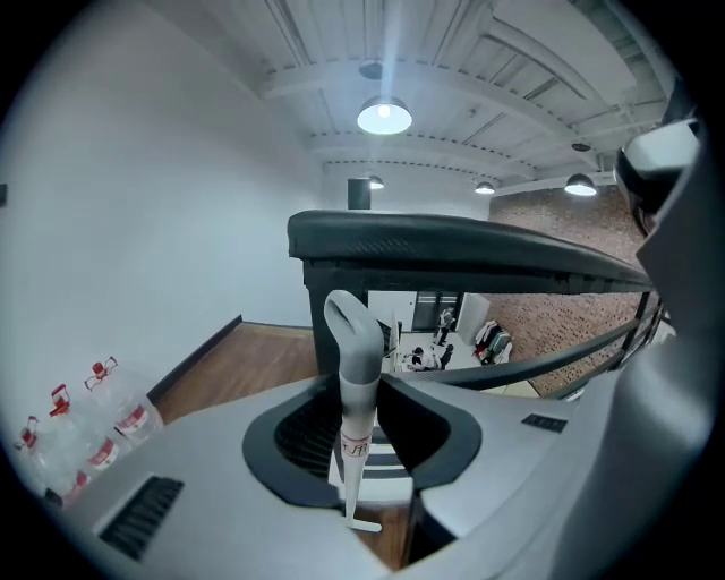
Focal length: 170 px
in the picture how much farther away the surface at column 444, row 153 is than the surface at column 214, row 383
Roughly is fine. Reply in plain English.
Around 2.2m deeper.
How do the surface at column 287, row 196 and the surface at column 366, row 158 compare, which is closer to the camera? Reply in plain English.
That's the surface at column 287, row 196.
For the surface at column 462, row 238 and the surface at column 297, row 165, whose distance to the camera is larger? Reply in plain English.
The surface at column 297, row 165 is more distant.
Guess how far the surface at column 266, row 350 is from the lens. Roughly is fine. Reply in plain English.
Roughly 1.3m from the viewpoint.
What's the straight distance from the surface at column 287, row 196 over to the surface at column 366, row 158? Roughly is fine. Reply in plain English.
Straight line: 3.2m.
